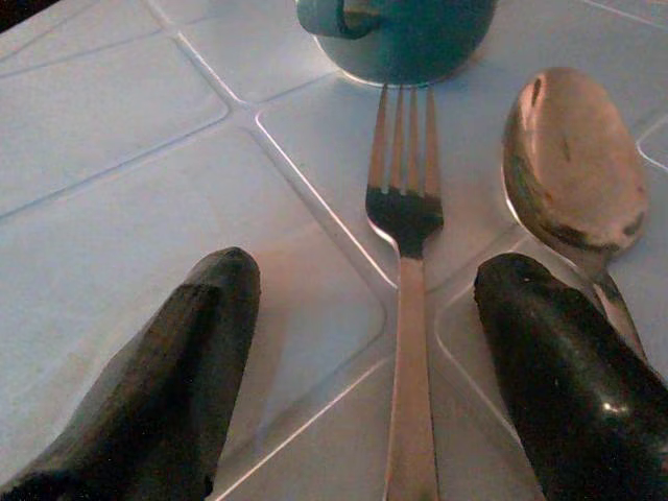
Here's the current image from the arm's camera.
Operator: Along the viewing direction, how far away is the fork near (x=408, y=313)? Answer in mm. Leave out the unit.
Robot: 101
Operator: Along the viewing direction, how far away is the point at (x=635, y=31)? Answer in mm. Leave out the unit.
Robot: 197
Operator: Along the viewing direction, how far away is the point at (x=505, y=139)? Answer in mm. Leave out the unit.
Robot: 130
Operator: Along the viewing direction, how far away is the point at (x=446, y=211)? Answer in mm. Leave out the unit.
Robot: 124
Operator: Along the viewing direction, how far away is the point at (x=114, y=91)? Answer in mm. Leave out the unit.
Robot: 169
Operator: Along the viewing direction, how far away is the point at (x=423, y=126)? Answer in mm. Leave out the unit.
Robot: 146
Operator: Is the separation between the point at (x=22, y=36) and the camera under 100 millimetres? (Y/N)
Robot: N.
Operator: Distance of the point at (x=436, y=396) from the lens? Answer in mm. Leave out the unit.
Robot: 91
